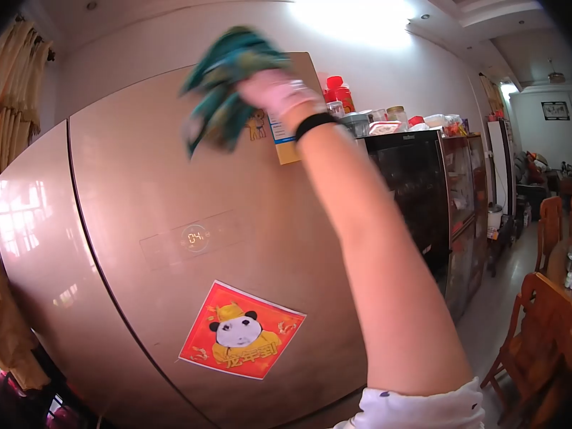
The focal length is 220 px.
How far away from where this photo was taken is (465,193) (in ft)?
3.408

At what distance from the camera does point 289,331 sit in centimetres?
42.1

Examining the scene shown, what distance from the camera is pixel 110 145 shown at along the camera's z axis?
40.32 inches

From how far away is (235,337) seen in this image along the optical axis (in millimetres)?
383

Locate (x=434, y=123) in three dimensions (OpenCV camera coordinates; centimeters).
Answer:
(91.2, -56.0, 103.7)

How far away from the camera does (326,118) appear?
10.29 inches

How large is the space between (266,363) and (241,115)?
504 millimetres

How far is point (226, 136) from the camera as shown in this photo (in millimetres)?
327

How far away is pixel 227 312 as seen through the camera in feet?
1.213

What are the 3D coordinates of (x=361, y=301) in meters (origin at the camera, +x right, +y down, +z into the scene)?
(0.075, 0.086, 0.197)

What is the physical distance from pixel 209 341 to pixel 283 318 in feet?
0.523

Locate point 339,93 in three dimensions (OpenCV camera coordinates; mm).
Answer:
(274, -611, 975)

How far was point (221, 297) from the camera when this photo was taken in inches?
14.36

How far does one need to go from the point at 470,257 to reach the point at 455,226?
479 millimetres

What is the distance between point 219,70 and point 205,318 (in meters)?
0.432

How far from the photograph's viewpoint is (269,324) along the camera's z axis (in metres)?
0.402
